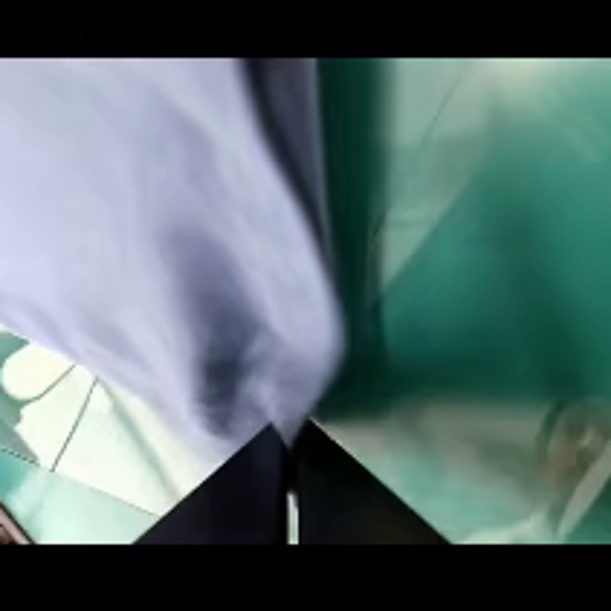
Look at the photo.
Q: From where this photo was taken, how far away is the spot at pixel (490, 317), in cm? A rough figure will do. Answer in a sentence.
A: The estimated depth of the spot at pixel (490, 317) from the camera is 14 cm.
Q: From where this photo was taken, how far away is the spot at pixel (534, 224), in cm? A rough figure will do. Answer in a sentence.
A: The estimated depth of the spot at pixel (534, 224) from the camera is 13 cm.
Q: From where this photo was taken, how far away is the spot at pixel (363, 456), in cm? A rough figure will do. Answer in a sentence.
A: The estimated depth of the spot at pixel (363, 456) from the camera is 18 cm.
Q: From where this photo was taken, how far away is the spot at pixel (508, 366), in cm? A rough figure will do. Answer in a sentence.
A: The estimated depth of the spot at pixel (508, 366) from the camera is 15 cm.
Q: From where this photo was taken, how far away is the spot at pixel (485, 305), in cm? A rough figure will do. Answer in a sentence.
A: The estimated depth of the spot at pixel (485, 305) from the camera is 14 cm.
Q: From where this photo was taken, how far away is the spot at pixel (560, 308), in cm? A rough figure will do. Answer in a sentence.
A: The estimated depth of the spot at pixel (560, 308) from the camera is 13 cm.
